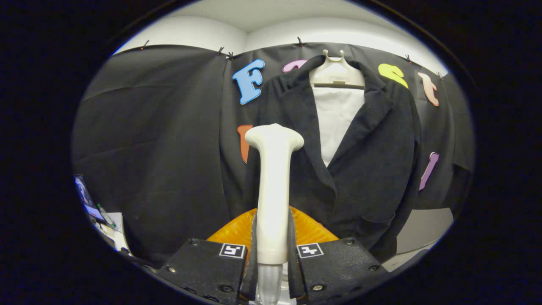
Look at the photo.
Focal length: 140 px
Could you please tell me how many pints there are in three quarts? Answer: There are six pints in three quarts.
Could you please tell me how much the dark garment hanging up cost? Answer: I'm sorry, but the photo doesn't show what the garment cost, so I can't tell.
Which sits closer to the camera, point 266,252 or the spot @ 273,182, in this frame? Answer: Of point 266,252 and the spot @ 273,182, the shallower in depth is point 266,252.
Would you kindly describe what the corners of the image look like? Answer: Black, outside a rounded fisheye view.
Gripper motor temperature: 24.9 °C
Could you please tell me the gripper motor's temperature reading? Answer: The gripper motor's temperature reading is 24.9 °C.
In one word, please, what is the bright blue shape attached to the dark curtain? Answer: Letter
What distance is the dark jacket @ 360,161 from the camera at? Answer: From the look of it, the dark jacket @ 360,161 is 22.4 cm from the camera.
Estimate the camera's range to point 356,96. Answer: The distance between the lens and point 356,96 is 21.4 cm.
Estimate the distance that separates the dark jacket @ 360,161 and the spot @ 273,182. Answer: The 3D distance between the dark jacket @ 360,161 and the spot @ 273,182 comes to 19.5 cm.
